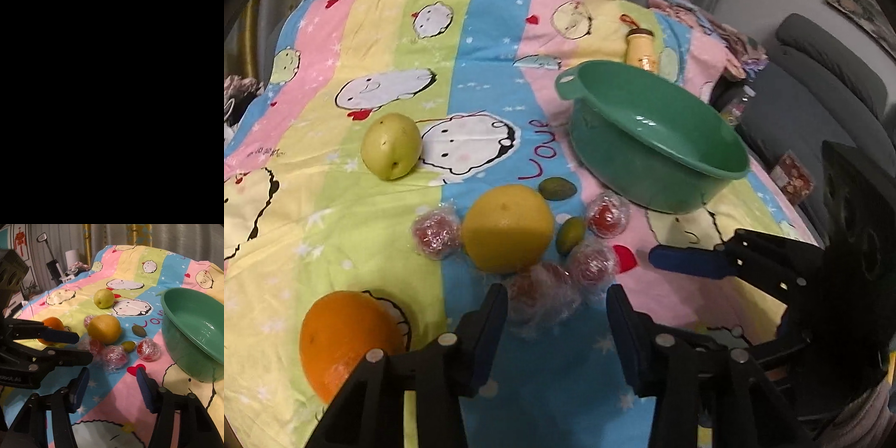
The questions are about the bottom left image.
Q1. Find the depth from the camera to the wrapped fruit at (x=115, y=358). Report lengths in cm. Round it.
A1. 14

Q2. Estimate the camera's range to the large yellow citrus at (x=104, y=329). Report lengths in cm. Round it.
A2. 16

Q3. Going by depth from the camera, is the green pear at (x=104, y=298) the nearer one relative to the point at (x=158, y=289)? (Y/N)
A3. Y

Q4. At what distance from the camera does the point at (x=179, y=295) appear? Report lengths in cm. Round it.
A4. 19

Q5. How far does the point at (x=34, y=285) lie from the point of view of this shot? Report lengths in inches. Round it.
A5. 67

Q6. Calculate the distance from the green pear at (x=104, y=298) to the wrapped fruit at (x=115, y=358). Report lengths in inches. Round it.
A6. 7

